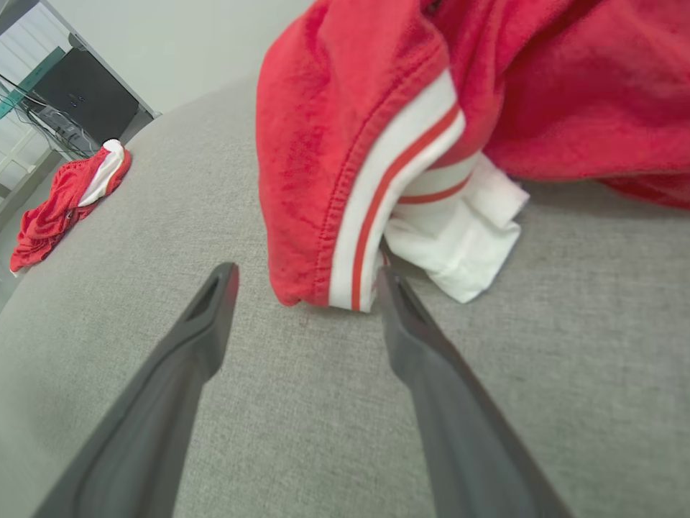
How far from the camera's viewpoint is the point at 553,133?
0.403 ft

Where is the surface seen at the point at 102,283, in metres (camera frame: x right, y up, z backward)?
(-0.216, -0.021, -0.291)

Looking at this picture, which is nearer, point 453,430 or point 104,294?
point 453,430

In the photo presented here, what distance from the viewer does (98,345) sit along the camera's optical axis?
0.251 meters

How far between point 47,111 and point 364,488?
225.9cm

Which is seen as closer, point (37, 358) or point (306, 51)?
point (306, 51)

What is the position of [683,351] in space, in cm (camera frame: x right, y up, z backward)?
(10.0, -2.7, -10.9)

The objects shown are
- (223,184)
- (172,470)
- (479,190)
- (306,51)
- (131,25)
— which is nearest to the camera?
(172,470)

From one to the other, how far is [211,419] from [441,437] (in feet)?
0.471

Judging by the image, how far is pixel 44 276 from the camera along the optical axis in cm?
37.7

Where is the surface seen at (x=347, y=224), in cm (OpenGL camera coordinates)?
(0.1, 1.3, -12.6)

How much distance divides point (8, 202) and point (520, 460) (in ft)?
10.447

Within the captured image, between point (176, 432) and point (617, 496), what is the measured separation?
0.118 meters

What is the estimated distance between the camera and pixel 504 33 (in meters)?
0.102

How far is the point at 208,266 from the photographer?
0.754 feet

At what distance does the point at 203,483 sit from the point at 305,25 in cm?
19.6

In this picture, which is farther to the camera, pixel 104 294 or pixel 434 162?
pixel 104 294

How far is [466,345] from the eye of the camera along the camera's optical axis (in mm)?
136

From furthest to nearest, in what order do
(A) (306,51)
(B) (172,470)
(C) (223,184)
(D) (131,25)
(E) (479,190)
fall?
(D) (131,25), (C) (223,184), (E) (479,190), (A) (306,51), (B) (172,470)

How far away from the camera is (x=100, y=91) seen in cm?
172.7

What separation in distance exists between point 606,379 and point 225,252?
20.2 centimetres

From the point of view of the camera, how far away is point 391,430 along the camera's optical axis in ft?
0.438

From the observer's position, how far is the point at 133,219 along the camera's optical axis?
0.328 metres
